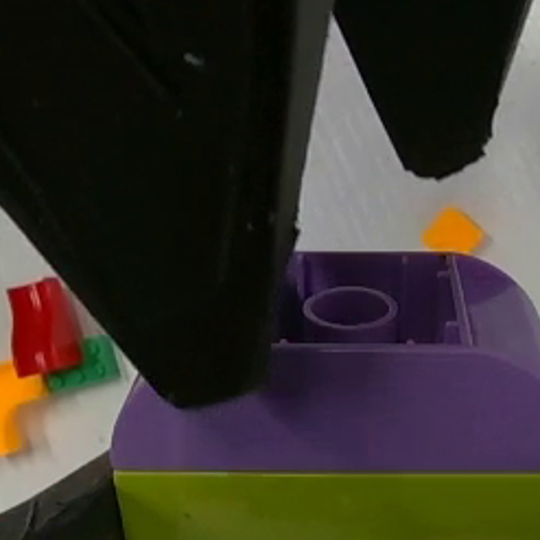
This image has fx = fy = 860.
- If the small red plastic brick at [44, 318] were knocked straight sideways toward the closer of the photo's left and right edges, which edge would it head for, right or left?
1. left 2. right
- 1. left
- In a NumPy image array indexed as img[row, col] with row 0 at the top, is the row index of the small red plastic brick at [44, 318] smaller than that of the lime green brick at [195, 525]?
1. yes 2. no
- 1. yes
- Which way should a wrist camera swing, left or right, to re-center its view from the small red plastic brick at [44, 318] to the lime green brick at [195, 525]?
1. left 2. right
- 2. right
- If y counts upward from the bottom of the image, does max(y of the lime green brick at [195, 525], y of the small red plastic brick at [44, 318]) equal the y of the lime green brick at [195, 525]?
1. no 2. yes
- 1. no
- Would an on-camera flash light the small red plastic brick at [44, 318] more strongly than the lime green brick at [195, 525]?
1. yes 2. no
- 2. no
